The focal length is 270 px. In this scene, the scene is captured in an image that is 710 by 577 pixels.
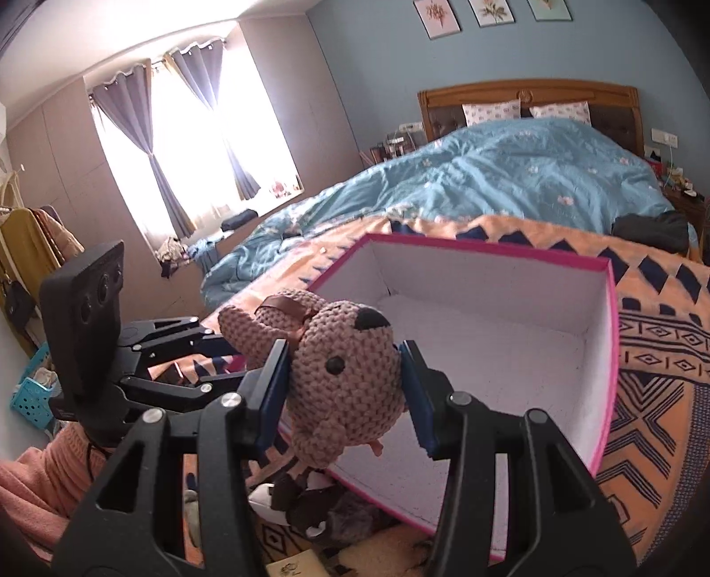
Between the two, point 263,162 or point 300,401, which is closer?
point 300,401

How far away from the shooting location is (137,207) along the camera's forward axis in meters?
1.699

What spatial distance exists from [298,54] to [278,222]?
82.91 inches

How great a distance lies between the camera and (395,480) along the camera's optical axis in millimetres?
187

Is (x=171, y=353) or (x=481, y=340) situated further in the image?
(x=481, y=340)

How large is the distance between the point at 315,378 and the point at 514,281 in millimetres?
235

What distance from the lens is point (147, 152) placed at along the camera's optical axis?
5.360 ft

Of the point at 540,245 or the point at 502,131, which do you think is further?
the point at 502,131

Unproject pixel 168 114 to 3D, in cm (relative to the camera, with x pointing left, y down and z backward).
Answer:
(150.2, -140.8, -166.8)

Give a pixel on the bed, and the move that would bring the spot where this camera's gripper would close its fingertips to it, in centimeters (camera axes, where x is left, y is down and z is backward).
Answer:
(533,178), offset (-72.6, -42.3, -68.4)

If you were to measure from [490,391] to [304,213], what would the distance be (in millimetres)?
1084

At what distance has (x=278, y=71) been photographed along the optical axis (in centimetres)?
191.8

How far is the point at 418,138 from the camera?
213.3 cm

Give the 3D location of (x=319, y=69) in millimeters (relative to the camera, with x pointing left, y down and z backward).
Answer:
(245, -2124, -2162)

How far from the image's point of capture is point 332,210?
113.1 cm

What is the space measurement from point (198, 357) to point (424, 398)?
47.0 centimetres

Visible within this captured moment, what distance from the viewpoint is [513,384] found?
21.7 centimetres

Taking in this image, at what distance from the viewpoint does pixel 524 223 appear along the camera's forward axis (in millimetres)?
390
